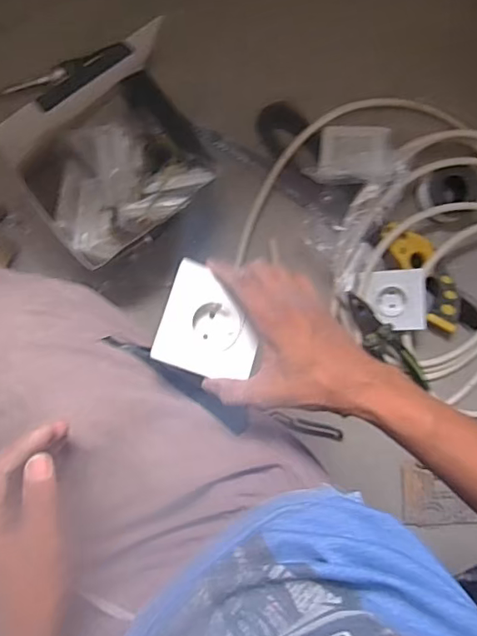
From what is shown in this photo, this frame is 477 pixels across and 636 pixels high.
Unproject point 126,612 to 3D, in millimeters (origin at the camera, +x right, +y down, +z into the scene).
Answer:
(-91, 240, 425)

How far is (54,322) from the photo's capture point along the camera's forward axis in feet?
1.488

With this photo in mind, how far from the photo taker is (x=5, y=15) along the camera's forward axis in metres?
0.709

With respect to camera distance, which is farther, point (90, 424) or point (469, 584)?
point (469, 584)

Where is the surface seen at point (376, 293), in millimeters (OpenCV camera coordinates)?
(199, -35, 769)

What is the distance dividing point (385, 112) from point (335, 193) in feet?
0.526

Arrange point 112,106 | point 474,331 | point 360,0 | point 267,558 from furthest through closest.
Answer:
point 474,331
point 360,0
point 112,106
point 267,558

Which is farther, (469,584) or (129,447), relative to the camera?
(469,584)

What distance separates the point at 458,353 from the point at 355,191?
29.2 cm

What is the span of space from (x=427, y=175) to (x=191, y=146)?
14.19 inches

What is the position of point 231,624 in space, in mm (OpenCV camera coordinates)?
(-5, 215, 368)

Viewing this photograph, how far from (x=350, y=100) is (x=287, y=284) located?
479mm

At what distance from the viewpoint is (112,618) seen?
0.424 meters

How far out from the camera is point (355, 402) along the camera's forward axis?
397 millimetres

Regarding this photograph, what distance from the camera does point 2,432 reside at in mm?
424

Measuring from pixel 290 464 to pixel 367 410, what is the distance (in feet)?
0.337

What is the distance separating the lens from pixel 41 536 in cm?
33.9

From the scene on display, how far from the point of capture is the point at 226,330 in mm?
463

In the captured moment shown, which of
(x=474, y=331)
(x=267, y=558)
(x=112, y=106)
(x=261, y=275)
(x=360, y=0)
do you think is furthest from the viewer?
(x=474, y=331)

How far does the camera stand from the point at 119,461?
0.432 m

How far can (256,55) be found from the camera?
74.2cm

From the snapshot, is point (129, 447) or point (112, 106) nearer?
point (129, 447)

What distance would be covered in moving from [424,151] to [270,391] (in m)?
0.545
